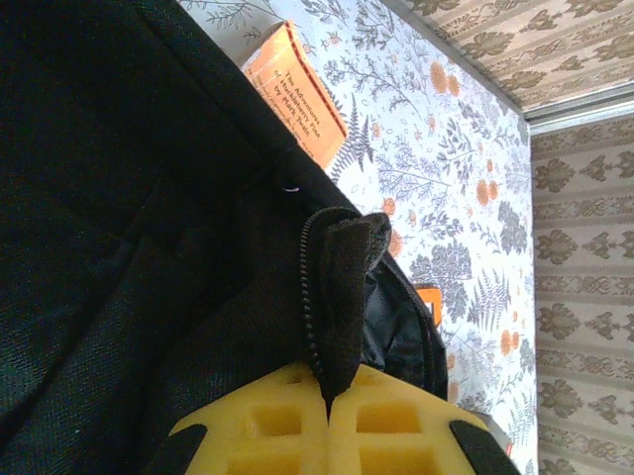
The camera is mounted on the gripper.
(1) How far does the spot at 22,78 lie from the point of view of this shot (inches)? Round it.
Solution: 7 inches
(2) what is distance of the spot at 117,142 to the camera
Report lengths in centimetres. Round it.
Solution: 20 centimetres
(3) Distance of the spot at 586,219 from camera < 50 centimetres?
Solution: no
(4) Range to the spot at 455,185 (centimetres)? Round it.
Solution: 51 centimetres
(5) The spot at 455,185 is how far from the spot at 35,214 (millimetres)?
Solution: 461 millimetres
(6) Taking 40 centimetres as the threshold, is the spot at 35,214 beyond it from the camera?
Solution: no
